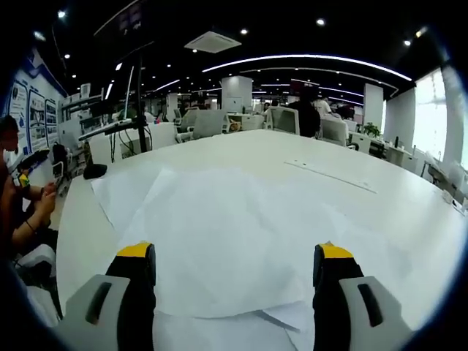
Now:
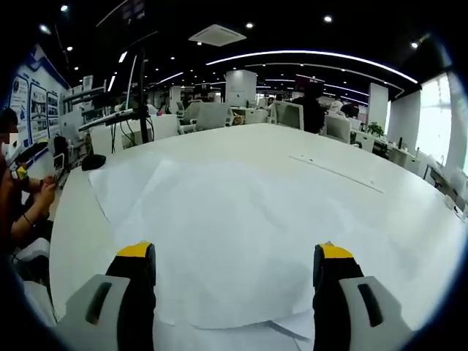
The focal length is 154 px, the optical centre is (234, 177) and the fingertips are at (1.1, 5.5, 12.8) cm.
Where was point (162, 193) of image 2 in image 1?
[162, 201]
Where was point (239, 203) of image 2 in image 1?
[234, 209]
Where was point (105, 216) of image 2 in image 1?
[110, 223]
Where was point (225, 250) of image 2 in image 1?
[220, 252]
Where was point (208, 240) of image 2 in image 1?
[204, 243]
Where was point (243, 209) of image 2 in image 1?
[239, 214]
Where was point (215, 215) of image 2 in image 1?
[211, 220]
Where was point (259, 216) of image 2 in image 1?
[253, 221]
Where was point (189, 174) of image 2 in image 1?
[187, 182]
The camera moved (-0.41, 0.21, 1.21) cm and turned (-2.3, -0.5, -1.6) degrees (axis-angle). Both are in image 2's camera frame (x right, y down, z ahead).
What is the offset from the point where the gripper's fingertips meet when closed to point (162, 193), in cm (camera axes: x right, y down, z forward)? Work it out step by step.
Same point in image 1: (162, 201)
Lens distortion: small
With the camera's turn undone = (162, 201) rotated by (2.3, 0.5, 1.6) degrees = (163, 193)
Disparity in x = 163 - 162 = 1 px, too small to triangulate
Estimated depth: about 22.8 cm
Right of the camera: about -11.5 cm
Down from the camera: about 2.6 cm
From the fingertips = (right, down, depth) - fingertips = (-11.5, 2.6, 22.8) - (1.1, 5.5, 12.8) = (-12.6, -2.9, 10.0) cm
Is that point where the fingertips would close? no
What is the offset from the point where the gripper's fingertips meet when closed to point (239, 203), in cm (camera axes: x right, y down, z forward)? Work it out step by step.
Same point in image 1: (234, 209)
Lens distortion: small
With the camera's turn undone = (234, 209) rotated by (2.3, 0.5, 1.6) degrees = (235, 203)
Disparity in x = 235 - 239 = -4 px, too small to triangulate
Estimated depth: about 21.5 cm
Right of the camera = (x - centre x) * depth / focal length = (239 - 234) * 21.5 / 154 = 0.7 cm
Down from the camera = (y - centre y) * depth / focal length = (203 - 177) * 21.5 / 154 = 3.6 cm
From the fingertips = (right, down, depth) - fingertips = (0.7, 3.6, 21.5) - (1.1, 5.5, 12.8) = (-0.4, -1.9, 8.7) cm
Is that point where the fingertips would close? no
